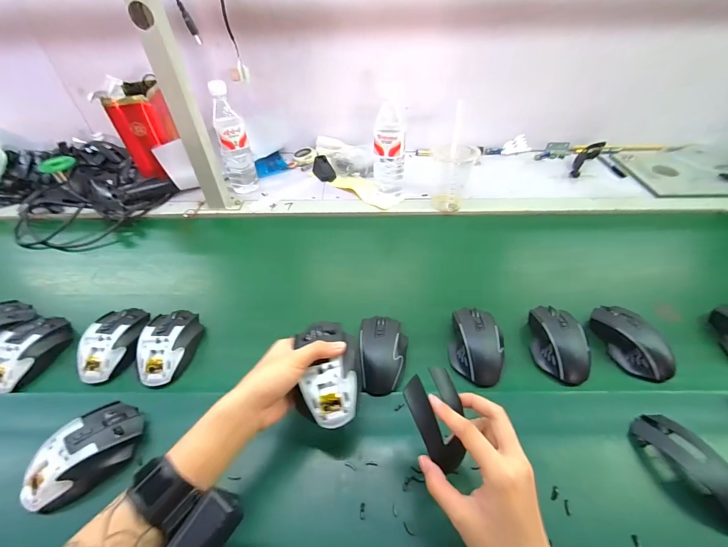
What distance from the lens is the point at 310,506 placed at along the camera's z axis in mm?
357

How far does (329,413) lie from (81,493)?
0.28 m

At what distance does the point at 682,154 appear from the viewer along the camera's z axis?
0.87 metres

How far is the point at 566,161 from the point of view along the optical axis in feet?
2.87

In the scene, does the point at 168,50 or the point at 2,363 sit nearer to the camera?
the point at 2,363

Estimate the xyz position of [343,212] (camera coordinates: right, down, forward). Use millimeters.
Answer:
(-45, -135, 740)

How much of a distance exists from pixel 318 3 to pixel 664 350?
2.862ft

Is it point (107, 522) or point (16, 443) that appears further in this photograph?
point (16, 443)

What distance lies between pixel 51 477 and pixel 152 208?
1.822 feet

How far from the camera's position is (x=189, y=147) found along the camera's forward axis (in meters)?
0.64

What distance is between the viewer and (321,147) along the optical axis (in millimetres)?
881

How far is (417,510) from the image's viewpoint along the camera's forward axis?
1.123ft

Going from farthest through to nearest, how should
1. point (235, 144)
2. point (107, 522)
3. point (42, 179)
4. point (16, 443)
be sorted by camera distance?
point (42, 179), point (235, 144), point (16, 443), point (107, 522)

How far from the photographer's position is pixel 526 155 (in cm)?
90.1

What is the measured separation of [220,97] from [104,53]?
1.196 ft

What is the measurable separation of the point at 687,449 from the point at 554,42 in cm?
81.7

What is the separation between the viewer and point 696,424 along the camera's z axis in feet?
1.31

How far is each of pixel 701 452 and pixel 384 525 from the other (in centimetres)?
34.5

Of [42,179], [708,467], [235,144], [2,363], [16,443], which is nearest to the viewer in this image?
[708,467]

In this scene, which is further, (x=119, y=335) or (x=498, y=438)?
(x=119, y=335)

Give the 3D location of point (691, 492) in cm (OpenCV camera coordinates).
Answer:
(34.2, 22.8, 34.8)

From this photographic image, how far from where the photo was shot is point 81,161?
807mm

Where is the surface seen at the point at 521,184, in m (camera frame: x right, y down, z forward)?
(0.390, -0.220, 0.828)
